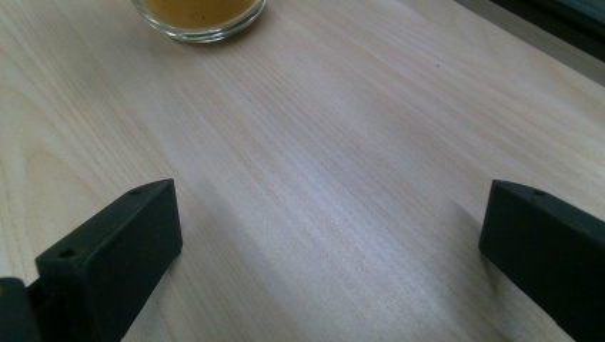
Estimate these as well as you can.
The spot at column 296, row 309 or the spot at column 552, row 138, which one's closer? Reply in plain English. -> Measured from the camera, the closer of the spot at column 552, row 138 and the spot at column 296, row 309 is the spot at column 296, row 309.
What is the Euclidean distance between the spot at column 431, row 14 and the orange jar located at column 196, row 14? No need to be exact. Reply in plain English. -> Measured in 3D, the distance from the spot at column 431, row 14 to the orange jar located at column 196, row 14 is 14 cm.
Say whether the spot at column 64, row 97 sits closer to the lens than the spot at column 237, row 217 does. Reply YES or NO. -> NO
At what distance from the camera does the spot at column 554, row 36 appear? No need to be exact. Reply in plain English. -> The spot at column 554, row 36 sits 19 cm from the camera.
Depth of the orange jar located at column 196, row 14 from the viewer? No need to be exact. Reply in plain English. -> Looking through the camera, the orange jar located at column 196, row 14 is about 16 cm away.
